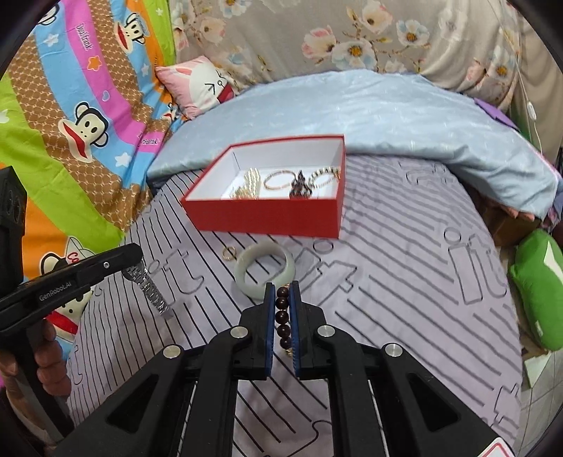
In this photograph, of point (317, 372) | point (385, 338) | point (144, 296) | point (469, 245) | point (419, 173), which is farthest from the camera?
point (419, 173)

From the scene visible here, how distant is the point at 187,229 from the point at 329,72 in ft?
3.406

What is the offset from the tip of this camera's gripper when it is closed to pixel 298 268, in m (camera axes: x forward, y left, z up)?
(0.127, -0.018, -0.001)

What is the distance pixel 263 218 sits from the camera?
27.7 cm

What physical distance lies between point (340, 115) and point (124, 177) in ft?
2.113

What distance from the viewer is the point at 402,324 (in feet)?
0.590

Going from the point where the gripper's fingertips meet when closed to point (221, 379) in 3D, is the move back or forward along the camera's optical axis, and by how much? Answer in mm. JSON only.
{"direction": "back", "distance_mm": 77}

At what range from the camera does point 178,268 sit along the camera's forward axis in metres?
0.297

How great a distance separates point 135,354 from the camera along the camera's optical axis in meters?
0.213

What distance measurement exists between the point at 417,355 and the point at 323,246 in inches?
6.72

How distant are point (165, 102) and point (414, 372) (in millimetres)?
1127

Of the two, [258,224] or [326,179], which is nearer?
[258,224]

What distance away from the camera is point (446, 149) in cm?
32.1

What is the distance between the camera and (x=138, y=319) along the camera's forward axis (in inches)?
9.85

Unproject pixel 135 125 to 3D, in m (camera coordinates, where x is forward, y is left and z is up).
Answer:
(0.588, 0.542, 0.408)

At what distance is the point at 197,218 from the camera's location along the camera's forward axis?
0.319 m

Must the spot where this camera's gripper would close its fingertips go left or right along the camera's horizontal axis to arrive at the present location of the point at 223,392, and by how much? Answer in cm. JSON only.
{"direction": "left", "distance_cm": 1.7}

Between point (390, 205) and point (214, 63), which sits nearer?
point (390, 205)

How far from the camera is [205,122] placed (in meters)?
0.721

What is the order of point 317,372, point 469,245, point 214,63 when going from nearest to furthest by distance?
point 317,372
point 469,245
point 214,63

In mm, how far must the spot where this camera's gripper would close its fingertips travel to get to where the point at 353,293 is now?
118

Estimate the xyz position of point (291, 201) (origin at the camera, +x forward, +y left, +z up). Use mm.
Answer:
(242, -9, 39)

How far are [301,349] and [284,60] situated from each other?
1.229 meters

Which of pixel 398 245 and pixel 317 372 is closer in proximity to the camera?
pixel 317 372

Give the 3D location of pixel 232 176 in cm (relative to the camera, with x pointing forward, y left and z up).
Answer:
(43.0, 10.3, 12.4)

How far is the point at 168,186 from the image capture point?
49.5 centimetres

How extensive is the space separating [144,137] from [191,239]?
58.2cm
